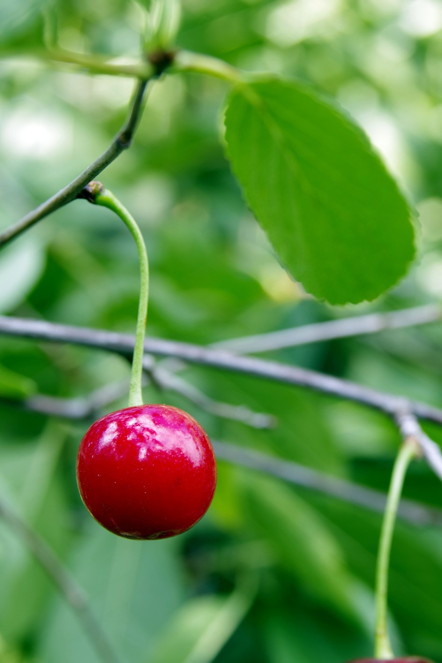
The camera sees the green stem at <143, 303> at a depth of 5.6 in.
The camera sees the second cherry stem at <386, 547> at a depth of 6.8 in.
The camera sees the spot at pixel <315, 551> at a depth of 9.6 in.
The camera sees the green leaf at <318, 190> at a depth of 6.7 in.
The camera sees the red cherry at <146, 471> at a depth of 5.4 in.
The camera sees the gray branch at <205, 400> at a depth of 8.2 in.
